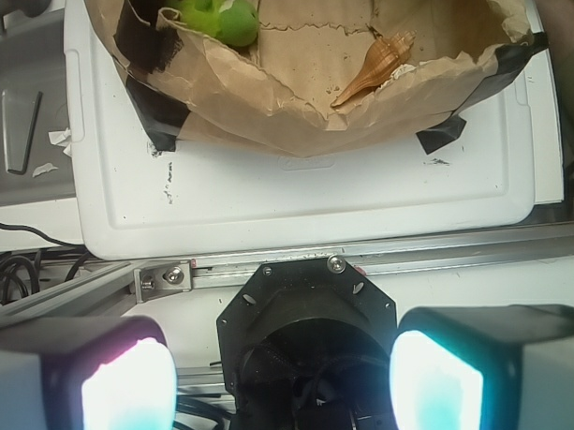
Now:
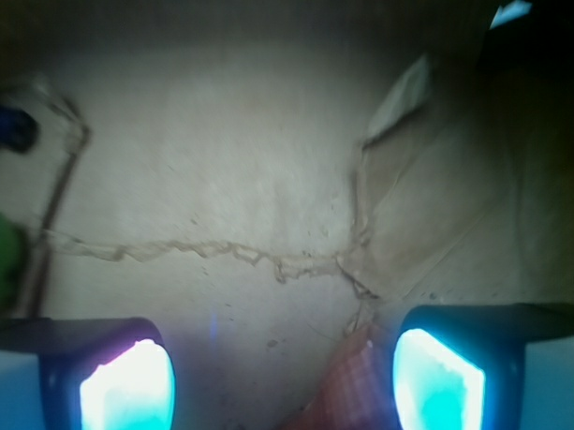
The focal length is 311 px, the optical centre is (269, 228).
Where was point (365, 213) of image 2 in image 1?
[379, 13]
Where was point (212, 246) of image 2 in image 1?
[325, 24]
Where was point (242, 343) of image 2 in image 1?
[337, 55]
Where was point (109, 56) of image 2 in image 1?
out of view
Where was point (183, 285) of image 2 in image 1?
[316, 37]
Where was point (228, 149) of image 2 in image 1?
out of view
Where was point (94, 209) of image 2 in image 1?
[280, 12]
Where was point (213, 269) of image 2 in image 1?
[326, 32]
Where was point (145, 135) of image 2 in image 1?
out of view
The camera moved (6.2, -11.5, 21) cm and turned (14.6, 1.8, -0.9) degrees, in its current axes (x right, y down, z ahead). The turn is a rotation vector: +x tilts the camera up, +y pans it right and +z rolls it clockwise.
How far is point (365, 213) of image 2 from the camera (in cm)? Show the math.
Match in image 1: (379, 13)
Lens distortion: too large to triangulate
Depth ≈ 10.0 cm
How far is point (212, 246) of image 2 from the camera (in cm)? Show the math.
Match in image 1: (325, 24)
Lens distortion: too large to triangulate
Depth ≈ 9.9 cm
